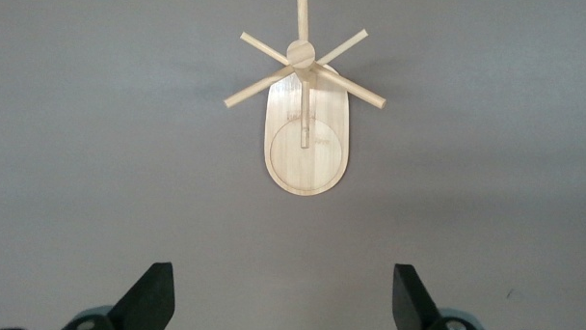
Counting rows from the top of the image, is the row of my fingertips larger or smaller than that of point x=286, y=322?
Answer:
smaller
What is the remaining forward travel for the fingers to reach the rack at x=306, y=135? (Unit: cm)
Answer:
about 43.1 centimeters
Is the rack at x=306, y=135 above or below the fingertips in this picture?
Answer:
above
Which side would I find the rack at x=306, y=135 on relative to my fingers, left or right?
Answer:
right
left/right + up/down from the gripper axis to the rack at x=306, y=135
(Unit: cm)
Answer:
right by 1.0 centimeters, up by 4.0 centimeters
